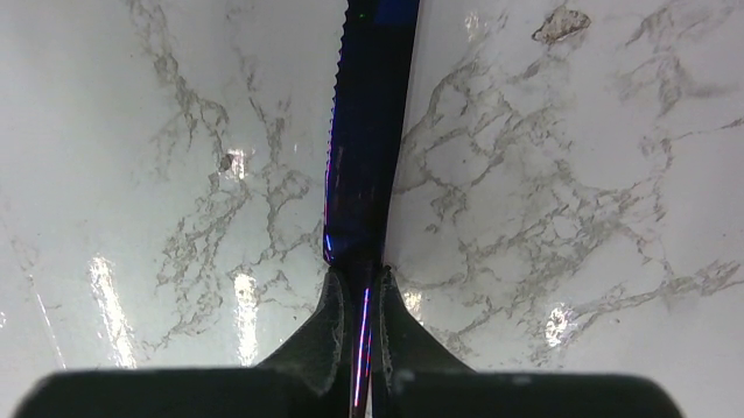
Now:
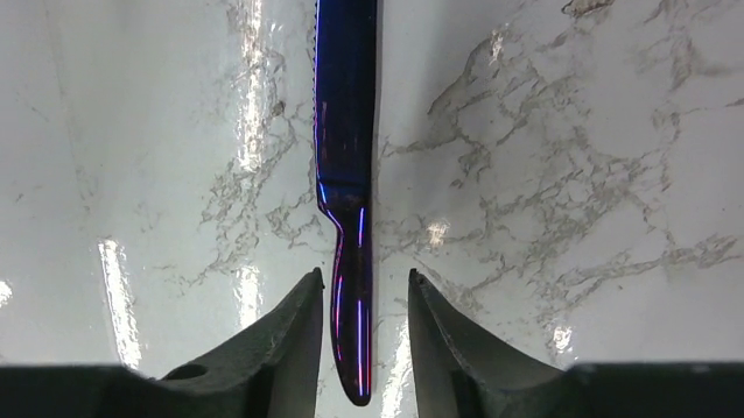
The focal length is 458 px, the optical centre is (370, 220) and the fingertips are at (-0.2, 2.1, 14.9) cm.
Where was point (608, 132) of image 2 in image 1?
[593, 163]
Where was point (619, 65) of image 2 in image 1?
[601, 92]
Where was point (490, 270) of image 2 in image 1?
[476, 313]
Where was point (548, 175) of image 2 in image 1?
[531, 212]
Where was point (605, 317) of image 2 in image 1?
[603, 351]
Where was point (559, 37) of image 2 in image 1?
[531, 67]
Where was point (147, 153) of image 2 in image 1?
[87, 218]
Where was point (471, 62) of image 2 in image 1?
[435, 99]
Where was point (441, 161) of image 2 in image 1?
[412, 206]
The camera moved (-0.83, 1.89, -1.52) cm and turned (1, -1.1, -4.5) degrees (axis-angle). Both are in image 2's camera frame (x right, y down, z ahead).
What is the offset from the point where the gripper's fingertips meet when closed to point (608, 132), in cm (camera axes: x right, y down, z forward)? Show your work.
Match in image 1: (593, 163)
Lens distortion: small
Corrected for the turn = (593, 163) rotated by (-1, 1.1, 4.5) degrees = (607, 189)
Disparity in y = 189 − 132 = 57 px
Pixels from centre = 189 − 220 = -31 px
Depth = (focal length × move down − pixels from centre × move ahead) ÷ disparity = (458 × 1.89 − (-31) × (-1.52)) ÷ 57 = (865.62 − 47.12) ÷ 57 = 818.5 ÷ 57 = 14.4 cm
Right of the camera = (x − centre x) × depth ÷ focal length = (608 − 370) × 14.4 ÷ 458 = 7.5 cm
Down from the camera = (y − centre y) × depth ÷ focal length = (132 − 220) × 14.4 ÷ 458 = -2.8 cm
From the fingertips = (right, down, depth) − fingertips = (7.5, -2.8, 14.4) − (-0.2, 2.1, 14.9) = (7.7, -4.9, -0.5) cm
If I closed now, would that point be between the fingertips? no
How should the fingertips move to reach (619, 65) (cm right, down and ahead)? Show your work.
Match in image 1: (601, 92)
Lens distortion: small
Corrected for the turn = (601, 92) rotated by (-1, 1.1, 4.5) degrees = (620, 118)
Disparity in y = 118 − 65 = 53 px
Pixels from centre = 118 − 220 = -102 px
Depth = (focal length × move down − pixels from centre × move ahead) ÷ disparity = (458 × 1.89 − (-102) × (-1.52)) ÷ 53 = (865.62 − 155.04) ÷ 53 = 710.58 ÷ 53 = 13.4 cm
Right of the camera = (x − centre x) × depth ÷ focal length = (619 − 370) × 13.4 ÷ 458 = 7.3 cm
Down from the camera = (y − centre y) × depth ÷ focal length = (65 − 220) × 13.4 ÷ 458 = -4.5 cm
From the fingertips = (right, down, depth) − fingertips = (7.3, -4.5, 13.4) − (-0.2, 2.1, 14.9) = (7.5, -6.6, -1.5) cm
If I closed now, would that point be between the fingertips? no
